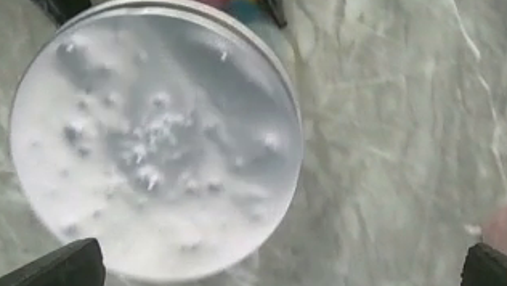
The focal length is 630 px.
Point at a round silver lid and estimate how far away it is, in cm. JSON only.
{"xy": [156, 124], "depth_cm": 17.6}
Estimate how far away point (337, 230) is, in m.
0.303
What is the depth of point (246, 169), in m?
0.181
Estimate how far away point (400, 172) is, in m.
0.294
